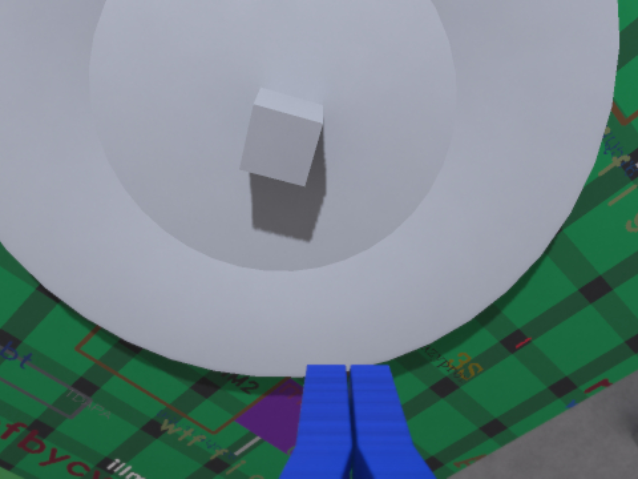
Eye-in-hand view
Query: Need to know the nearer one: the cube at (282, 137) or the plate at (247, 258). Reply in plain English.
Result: Looks like the cube.
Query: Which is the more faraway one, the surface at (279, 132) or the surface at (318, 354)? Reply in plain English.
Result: The farther one is the surface at (318, 354).
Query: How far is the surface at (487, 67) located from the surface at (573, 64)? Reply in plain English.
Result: Straight line: 0.029 metres.
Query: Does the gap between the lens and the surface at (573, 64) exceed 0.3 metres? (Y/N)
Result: N.
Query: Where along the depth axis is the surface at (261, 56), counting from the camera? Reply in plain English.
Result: Approximately 0.186 metres.
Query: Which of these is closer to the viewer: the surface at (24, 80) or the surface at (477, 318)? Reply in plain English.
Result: The surface at (24, 80) is the nearer one.
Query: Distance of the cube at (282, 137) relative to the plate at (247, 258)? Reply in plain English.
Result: Just about 0.072 metres.
